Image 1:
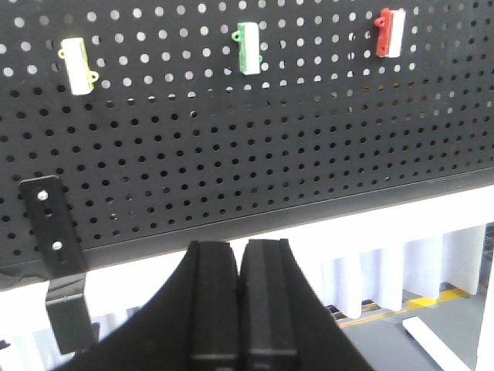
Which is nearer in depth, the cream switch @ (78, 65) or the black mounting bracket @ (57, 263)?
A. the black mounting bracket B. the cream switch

B. the cream switch

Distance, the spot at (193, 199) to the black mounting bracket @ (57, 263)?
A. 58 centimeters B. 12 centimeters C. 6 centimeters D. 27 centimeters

B. 12 centimeters

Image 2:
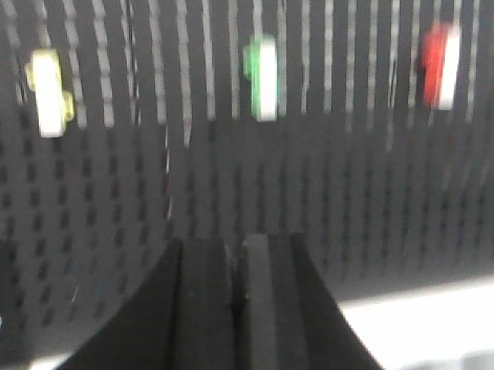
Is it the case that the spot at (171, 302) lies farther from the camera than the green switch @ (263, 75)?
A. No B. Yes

A. No

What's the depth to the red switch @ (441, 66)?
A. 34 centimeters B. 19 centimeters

A. 34 centimeters

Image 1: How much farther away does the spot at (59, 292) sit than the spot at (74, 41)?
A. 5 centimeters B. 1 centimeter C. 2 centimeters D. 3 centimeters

A. 5 centimeters

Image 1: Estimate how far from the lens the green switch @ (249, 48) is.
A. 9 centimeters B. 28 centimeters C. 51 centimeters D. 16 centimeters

B. 28 centimeters

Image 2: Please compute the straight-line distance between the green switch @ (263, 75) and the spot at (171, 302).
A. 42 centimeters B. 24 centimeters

B. 24 centimeters

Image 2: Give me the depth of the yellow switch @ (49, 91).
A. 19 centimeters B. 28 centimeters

B. 28 centimeters

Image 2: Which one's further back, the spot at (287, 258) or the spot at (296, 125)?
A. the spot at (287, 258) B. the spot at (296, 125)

B. the spot at (296, 125)

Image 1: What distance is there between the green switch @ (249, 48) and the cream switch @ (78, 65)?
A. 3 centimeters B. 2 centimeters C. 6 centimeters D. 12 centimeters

D. 12 centimeters

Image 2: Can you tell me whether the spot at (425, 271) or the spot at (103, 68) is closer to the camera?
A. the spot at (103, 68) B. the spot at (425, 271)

A. the spot at (103, 68)

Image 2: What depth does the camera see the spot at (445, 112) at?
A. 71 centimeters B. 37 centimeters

B. 37 centimeters

